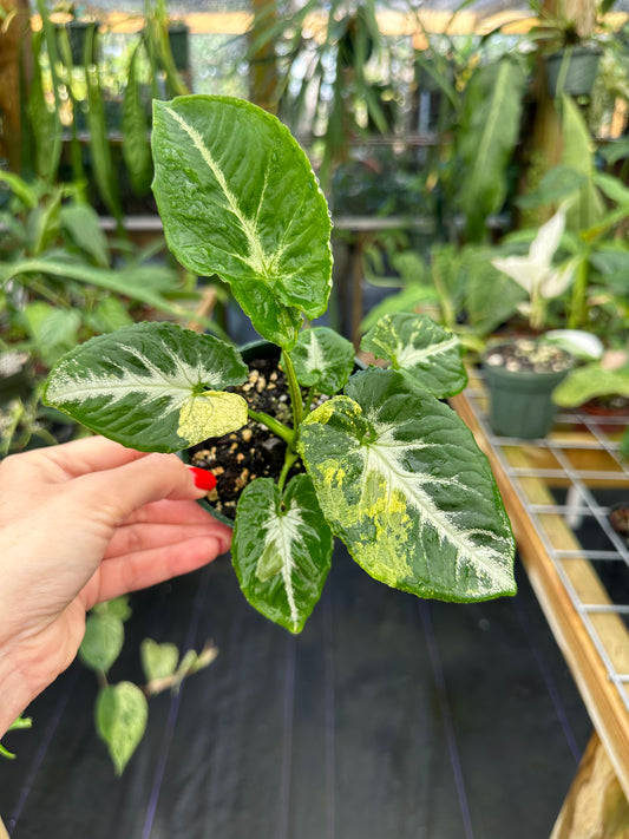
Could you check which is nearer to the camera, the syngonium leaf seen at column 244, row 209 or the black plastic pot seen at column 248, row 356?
syngonium leaf
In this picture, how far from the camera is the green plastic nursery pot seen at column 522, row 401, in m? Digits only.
0.671
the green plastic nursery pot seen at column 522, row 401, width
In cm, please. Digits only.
9.2
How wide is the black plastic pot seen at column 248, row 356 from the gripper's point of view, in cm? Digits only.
10.3
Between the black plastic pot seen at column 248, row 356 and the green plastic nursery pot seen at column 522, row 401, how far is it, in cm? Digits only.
34.8
